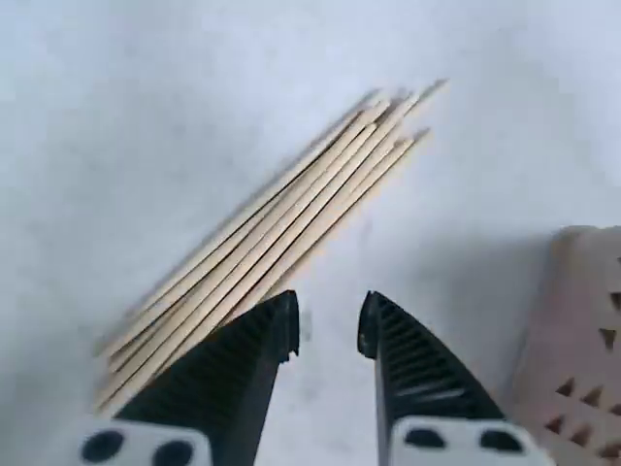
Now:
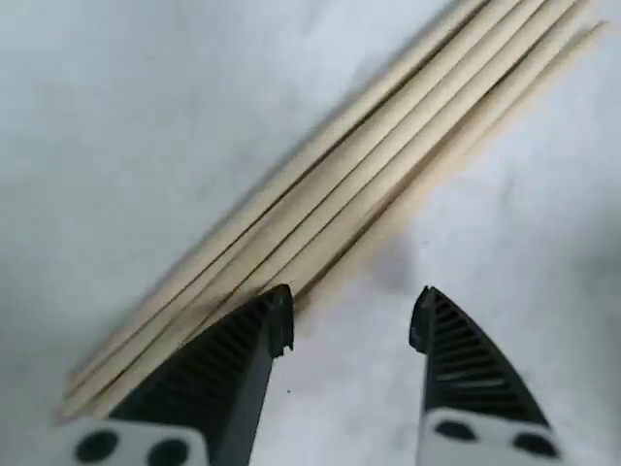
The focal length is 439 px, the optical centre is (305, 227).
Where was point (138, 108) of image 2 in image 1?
[143, 165]
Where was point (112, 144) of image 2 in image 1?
[125, 186]
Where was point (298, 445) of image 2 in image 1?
hidden
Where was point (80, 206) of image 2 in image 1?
[101, 225]
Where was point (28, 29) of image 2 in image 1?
[77, 118]
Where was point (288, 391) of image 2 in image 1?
hidden
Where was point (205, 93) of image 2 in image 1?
[186, 157]
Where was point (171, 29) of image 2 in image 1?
[166, 120]
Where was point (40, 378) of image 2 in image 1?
[63, 341]
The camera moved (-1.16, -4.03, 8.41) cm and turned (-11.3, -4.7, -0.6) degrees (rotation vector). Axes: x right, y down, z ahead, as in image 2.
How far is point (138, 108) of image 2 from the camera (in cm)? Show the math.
Same point in image 1: (143, 165)
Lens distortion: small
Corrected for the turn = (143, 165) rotated by (11.3, 4.7, 0.6) degrees = (177, 74)
Shift in x = 177 - 138 = 39 px
Pixels from centre = 177 - 305 = -128 px
Depth = (focal length * move right - pixels from centre * move ahead) / shift = (439 * (-1.16) - (-128) * 8.41) / 39 = (-509.24 - (-1076.48)) / 39 = 567.24 / 39 = 14.5 cm
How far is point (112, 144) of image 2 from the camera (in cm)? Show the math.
Same point in image 1: (125, 186)
Lens distortion: small
Corrected for the turn = (125, 186) rotated by (11.3, 4.7, 0.6) degrees = (161, 97)
Shift in x = 161 - 112 = 49 px
Pixels from centre = 161 - 305 = -144 px
Depth = (focal length * move right - pixels from centre * move ahead) / shift = (439 * (-1.16) - (-144) * 8.41) / 49 = (-509.24 - (-1211.04)) / 49 = 701.8 / 49 = 14.3 cm
